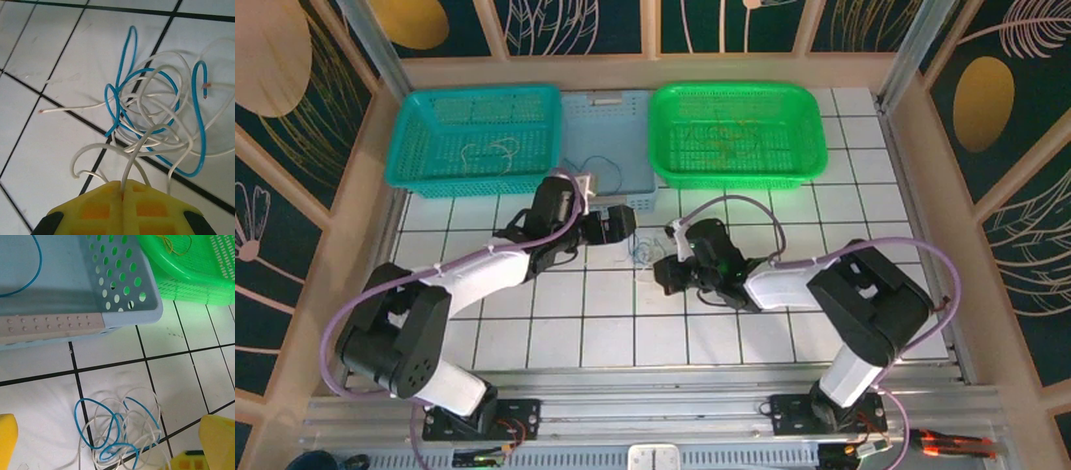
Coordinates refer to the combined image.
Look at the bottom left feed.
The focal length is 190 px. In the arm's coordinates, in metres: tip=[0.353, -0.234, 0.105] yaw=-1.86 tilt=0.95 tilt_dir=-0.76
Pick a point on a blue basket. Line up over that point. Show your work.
Blue basket: at (130, 318)
Spot straight below the gripper: (48, 423)
Error right in the picture: about 0.025 m
Error up in the picture: about 0.071 m
Picture right, in the arm's axes = (cos(yaw), sin(yaw)) = (cos(-1.86), sin(-1.86)) = (-0.285, -0.958)
Picture up, in the arm's axes = (-sin(yaw), cos(yaw)) = (0.958, -0.285)
Move = error right * picture right + error up * picture up = 0.025 * (-0.285, -0.958) + 0.071 * (0.958, -0.285) = (0.061, -0.044) m
New position = tip + move = (0.353, -0.234) + (0.061, -0.044) = (0.414, -0.278) m
Distance to move = sqrt(0.061^2 + (-0.044)^2) = 0.075 m
Lined up before moving (within 0.02 m)? 0.075 >= 0.02, so no
